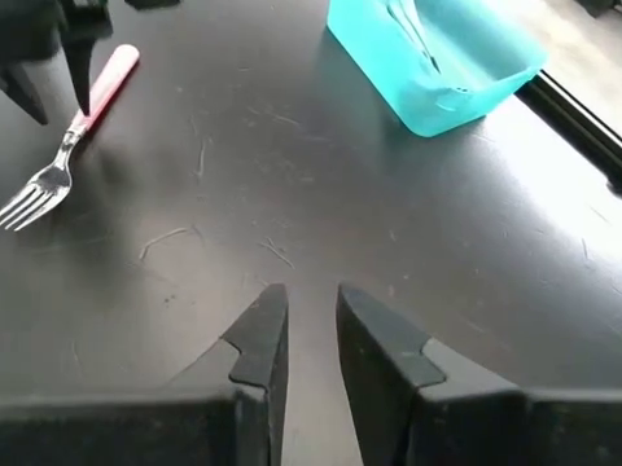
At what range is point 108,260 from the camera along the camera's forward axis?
26.4 cm

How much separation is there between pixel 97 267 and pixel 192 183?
0.296ft

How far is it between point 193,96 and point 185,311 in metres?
0.185

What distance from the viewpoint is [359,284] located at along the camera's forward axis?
307mm

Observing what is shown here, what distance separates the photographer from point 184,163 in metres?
0.313

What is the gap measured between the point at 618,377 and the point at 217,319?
0.991 ft

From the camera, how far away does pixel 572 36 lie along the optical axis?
7.424ft

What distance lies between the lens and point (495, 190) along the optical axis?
0.388 metres

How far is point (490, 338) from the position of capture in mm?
315

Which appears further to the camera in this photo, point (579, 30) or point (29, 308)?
point (579, 30)

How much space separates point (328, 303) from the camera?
0.293m

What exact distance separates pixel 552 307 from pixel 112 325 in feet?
1.070

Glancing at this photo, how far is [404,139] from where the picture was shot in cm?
38.7

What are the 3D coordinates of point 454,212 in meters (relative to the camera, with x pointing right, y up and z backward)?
(0.119, 0.017, -0.362)

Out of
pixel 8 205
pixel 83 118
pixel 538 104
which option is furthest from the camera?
pixel 538 104

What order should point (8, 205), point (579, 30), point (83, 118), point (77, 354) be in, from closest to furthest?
1. point (77, 354)
2. point (8, 205)
3. point (83, 118)
4. point (579, 30)

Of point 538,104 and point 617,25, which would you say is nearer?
point 538,104

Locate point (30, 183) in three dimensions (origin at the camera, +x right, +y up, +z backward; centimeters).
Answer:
(-19.3, 3.4, -27.3)

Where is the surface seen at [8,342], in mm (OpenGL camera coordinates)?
(-175, -63, -227)

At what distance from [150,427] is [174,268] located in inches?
9.91

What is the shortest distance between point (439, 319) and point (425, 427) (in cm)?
26.9

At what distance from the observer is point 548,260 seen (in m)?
0.366

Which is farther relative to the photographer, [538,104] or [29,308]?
[538,104]
